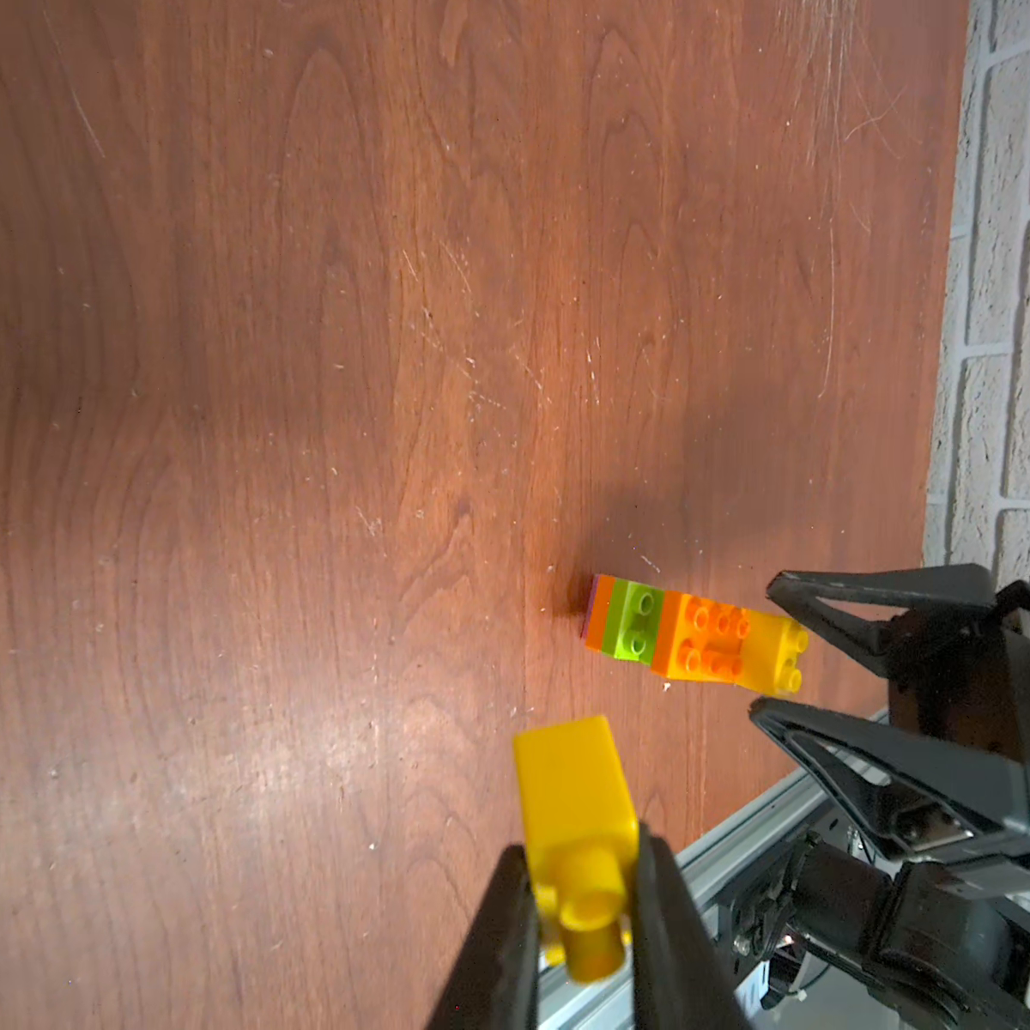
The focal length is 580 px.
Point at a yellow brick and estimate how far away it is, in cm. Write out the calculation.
Location: (574, 802)
Endpoints: (527, 859), (639, 843)
Apparent size = sqrt((639 - 527)^2 + (859 - 843)^2) = 113 px
Real size: about 1.5 cm
Depth = focal length * real size / apparent size = 580 * 1.5 / 113 = 7.7 cm
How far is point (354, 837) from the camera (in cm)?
21.7
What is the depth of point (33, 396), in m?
0.15
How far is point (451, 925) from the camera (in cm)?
25.1
